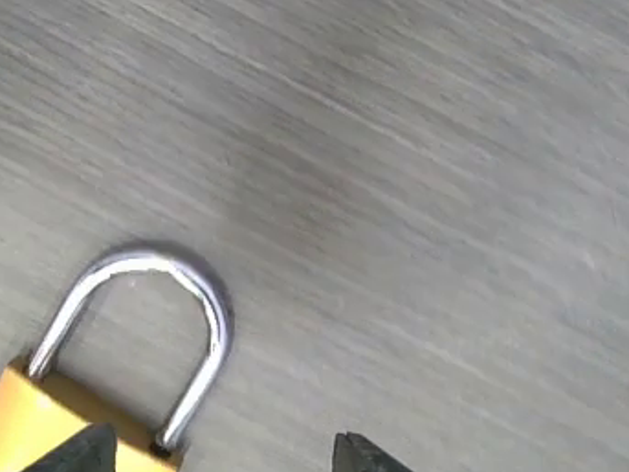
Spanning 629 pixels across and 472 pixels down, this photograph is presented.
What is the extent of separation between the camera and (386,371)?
0.816 ft

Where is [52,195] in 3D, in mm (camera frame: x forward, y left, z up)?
(227, 86, 13)

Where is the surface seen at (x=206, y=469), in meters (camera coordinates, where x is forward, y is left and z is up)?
(0.273, 0.042, -0.089)

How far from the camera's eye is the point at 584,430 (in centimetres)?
25.4

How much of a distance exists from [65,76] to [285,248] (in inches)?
3.40

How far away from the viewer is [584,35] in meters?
0.198

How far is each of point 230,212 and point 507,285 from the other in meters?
0.090

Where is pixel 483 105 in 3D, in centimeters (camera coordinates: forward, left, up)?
(20.8, -4.7, 3.7)

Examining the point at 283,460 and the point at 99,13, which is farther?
the point at 283,460

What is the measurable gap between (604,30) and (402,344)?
0.112 m

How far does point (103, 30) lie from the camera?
20.3cm

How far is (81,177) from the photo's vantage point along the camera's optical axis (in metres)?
0.223

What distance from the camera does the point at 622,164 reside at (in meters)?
0.213

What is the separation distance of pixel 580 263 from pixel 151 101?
0.456 feet

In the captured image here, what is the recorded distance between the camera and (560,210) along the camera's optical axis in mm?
220

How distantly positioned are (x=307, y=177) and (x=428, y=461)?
0.117 meters

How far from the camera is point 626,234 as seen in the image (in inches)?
8.75

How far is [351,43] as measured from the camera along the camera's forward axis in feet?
0.662

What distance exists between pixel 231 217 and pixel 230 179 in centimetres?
1.3
